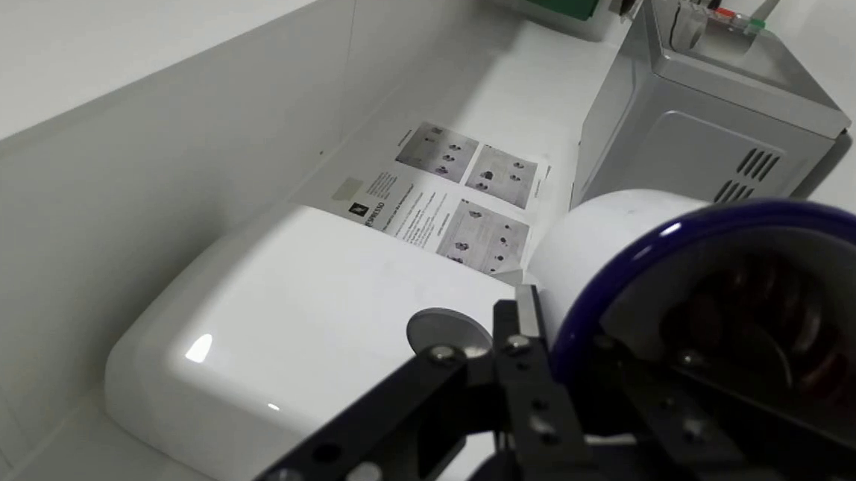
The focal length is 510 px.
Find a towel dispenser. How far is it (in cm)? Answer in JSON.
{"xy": [279, 346], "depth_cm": 40.6}
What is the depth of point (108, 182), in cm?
37.2
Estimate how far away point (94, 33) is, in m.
0.38
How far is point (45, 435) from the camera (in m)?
0.42
